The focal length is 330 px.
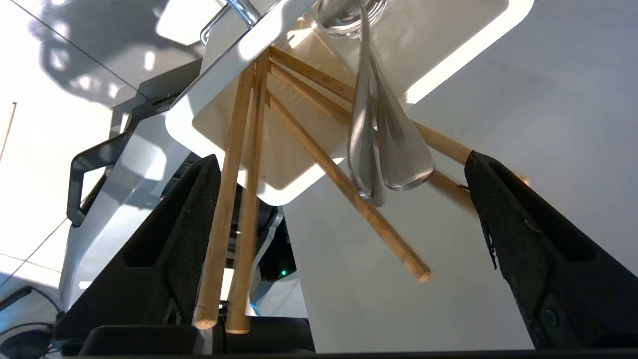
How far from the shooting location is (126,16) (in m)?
0.615

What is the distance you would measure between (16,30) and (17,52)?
1.58 inches

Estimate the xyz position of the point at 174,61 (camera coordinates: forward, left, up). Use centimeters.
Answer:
(68.2, 30.2, 25.2)

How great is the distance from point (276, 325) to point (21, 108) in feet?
2.271

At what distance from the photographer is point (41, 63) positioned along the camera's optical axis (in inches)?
24.88

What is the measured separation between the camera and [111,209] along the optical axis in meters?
0.563

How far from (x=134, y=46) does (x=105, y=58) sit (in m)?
0.063

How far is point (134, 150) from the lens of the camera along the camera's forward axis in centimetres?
52.2

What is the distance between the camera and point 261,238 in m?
0.723

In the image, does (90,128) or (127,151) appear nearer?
(127,151)

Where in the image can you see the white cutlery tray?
[449,55]

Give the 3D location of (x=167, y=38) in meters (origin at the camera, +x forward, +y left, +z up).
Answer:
(0.653, 0.304, 0.287)

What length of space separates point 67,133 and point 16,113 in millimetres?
90

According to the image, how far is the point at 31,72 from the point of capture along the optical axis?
638mm

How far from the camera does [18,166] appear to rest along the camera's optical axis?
0.742 m

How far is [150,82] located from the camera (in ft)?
2.278
